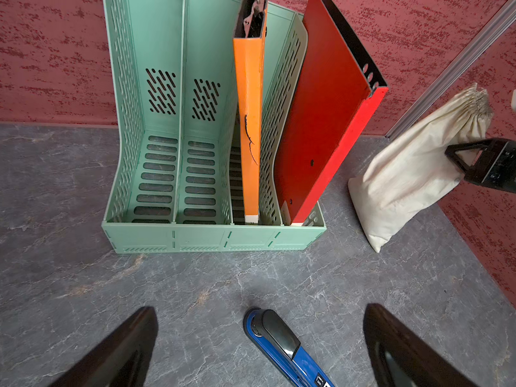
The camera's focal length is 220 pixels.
Question: How far forward until the jaws are level with the cream-beige cloth soil bag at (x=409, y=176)?
Answer: 0.328 m.

Question: How far forward until the jaws are level with the red folder?
Answer: 0.165 m.

Question: Is the red folder found on the right side of the jaws from the camera's view? Answer yes or no.
Answer: Yes.

Question: Identify whether the cream-beige cloth soil bag is left or right of the gripper in the image.
Answer: Right.

Question: In the gripper frame, how far must I translate up or down so I'm aligned with the red folder?
Answer: 0.075 m up.

